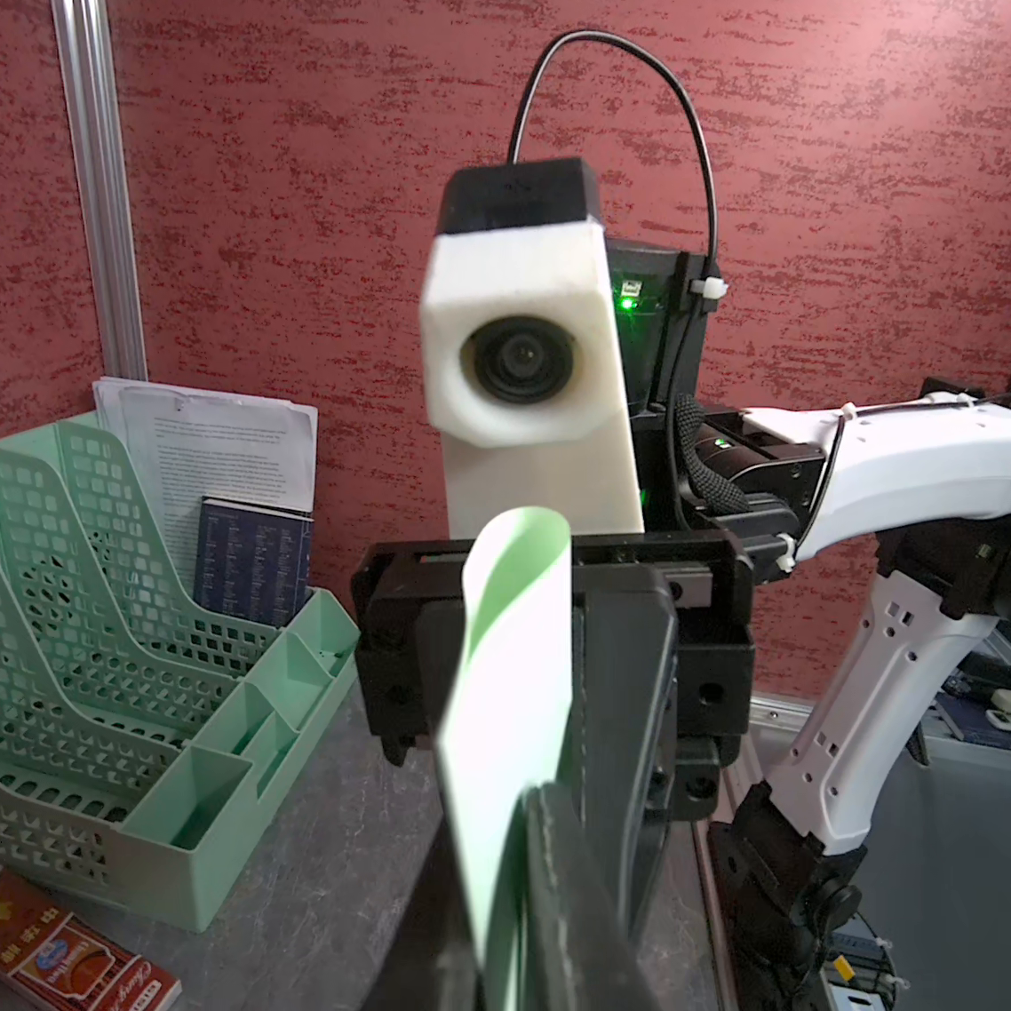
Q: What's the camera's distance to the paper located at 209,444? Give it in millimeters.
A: Close to 693 mm.
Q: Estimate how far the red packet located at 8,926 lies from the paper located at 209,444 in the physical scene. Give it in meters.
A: 0.429 m
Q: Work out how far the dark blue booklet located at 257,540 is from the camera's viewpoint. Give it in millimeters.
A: The camera is 697 mm from the dark blue booklet located at 257,540.
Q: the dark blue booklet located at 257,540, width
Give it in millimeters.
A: Approximately 131 mm.
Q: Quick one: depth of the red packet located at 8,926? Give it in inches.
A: The camera is 17.7 in from the red packet located at 8,926.
